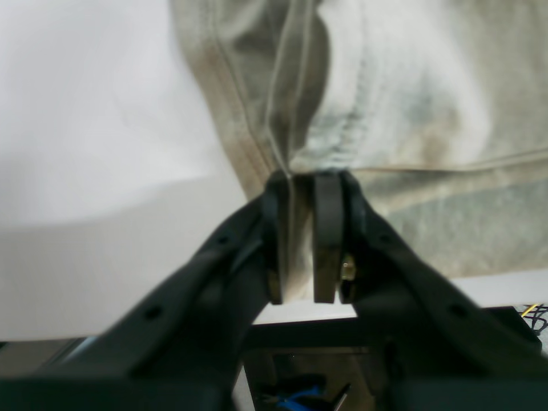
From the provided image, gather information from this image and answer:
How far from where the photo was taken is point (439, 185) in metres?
0.12

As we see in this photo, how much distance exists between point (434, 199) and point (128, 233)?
0.514 feet

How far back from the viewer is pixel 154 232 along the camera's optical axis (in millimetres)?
175

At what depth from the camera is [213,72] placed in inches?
5.17

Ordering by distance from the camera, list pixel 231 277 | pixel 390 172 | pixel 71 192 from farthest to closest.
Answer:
1. pixel 71 192
2. pixel 390 172
3. pixel 231 277

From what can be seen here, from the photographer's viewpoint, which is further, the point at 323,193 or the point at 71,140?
the point at 71,140

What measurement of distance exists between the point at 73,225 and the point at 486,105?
0.691 feet

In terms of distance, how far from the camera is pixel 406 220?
5.02 inches

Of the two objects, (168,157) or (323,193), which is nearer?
(323,193)

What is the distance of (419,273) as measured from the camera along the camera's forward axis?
0.07m

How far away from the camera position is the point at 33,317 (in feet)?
0.72

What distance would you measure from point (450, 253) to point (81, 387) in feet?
0.44

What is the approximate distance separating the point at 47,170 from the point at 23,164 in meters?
0.01

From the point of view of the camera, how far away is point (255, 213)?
0.10 meters

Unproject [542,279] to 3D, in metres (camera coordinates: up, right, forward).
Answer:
(-0.037, 0.134, 0.140)

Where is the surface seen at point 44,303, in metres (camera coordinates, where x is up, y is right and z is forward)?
(-0.062, -0.144, 0.212)

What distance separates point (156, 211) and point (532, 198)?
0.579 feet

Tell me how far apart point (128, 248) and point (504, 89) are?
196mm

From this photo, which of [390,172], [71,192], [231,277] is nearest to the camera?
[231,277]

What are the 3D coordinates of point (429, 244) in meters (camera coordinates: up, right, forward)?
(-0.017, 0.068, 0.128)

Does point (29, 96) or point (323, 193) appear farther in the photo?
point (29, 96)

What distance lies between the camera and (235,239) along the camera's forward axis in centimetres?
8.8

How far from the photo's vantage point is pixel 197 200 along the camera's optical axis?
0.16 m
